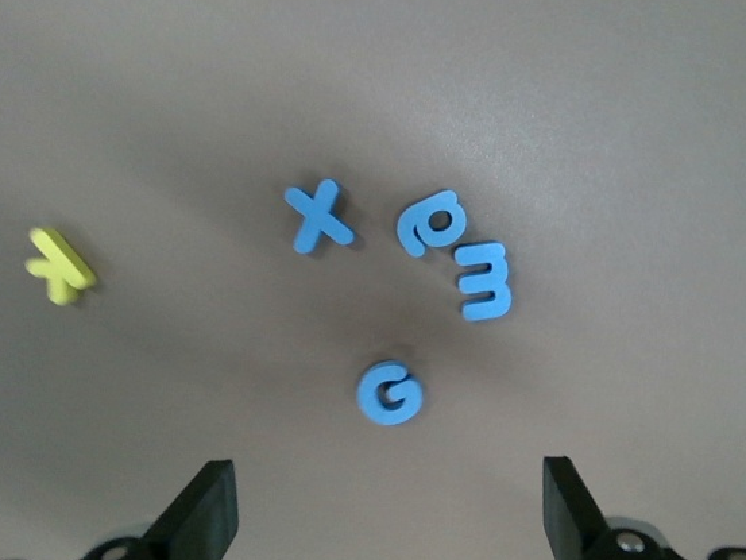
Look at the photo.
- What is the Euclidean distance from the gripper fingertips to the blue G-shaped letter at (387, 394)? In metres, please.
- About 0.102 m.
